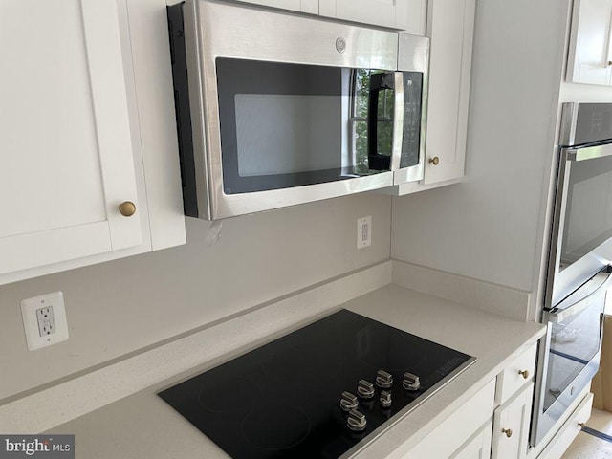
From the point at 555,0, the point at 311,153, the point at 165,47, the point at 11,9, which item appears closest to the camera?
the point at 11,9

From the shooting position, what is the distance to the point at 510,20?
146 cm

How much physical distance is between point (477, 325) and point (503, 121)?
0.67 meters

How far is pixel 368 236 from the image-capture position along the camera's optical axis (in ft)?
6.03

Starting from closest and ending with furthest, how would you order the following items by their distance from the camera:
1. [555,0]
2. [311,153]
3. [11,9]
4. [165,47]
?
[11,9]
[165,47]
[311,153]
[555,0]

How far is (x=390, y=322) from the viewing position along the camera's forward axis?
162 cm

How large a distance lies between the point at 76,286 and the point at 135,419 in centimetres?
35

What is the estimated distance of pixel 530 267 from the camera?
5.08 feet

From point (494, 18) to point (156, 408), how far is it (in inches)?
59.1

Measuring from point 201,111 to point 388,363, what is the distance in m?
0.89

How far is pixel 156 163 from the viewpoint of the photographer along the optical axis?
0.88m

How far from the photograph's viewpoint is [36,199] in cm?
72

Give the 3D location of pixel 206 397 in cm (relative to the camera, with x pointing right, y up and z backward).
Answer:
(-26, -43, -121)

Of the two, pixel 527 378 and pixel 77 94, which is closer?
pixel 77 94

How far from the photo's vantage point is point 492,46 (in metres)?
1.50

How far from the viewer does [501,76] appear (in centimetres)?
150

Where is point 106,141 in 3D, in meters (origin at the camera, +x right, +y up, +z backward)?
(-0.33, 0.15, -0.78)

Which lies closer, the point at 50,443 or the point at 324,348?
the point at 50,443

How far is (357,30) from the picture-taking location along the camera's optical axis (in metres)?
1.05

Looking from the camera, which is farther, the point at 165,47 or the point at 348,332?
the point at 348,332

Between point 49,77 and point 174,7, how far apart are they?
0.26 meters

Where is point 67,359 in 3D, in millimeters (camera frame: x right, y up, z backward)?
(-562, -305, -1112)

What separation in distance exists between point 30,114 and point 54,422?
75 centimetres
